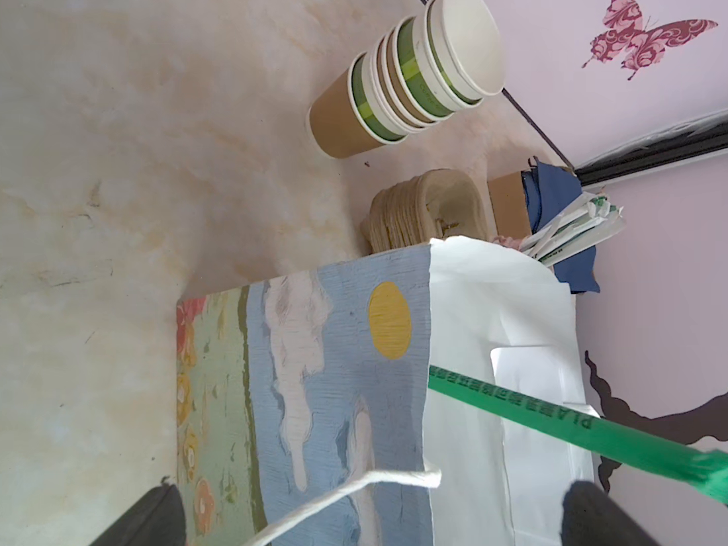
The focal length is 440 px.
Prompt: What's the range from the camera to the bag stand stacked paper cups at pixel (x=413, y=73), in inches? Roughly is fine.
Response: 14 in

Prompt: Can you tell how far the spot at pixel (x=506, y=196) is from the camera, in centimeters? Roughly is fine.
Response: 69 cm

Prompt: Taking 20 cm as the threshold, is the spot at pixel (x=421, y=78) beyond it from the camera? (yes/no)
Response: Yes

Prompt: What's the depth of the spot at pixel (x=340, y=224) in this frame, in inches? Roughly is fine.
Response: 19 in

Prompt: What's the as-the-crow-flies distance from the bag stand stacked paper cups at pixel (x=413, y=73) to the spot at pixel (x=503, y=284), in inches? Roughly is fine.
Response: 7 in

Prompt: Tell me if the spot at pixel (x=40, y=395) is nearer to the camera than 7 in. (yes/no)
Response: No

